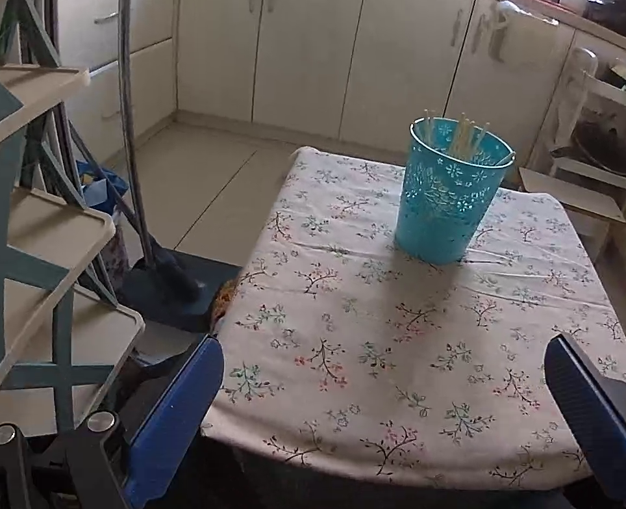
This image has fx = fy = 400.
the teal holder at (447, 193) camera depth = 437 millimeters.
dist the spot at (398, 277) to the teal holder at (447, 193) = 122 millimeters.
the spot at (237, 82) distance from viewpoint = 1497 millimeters.
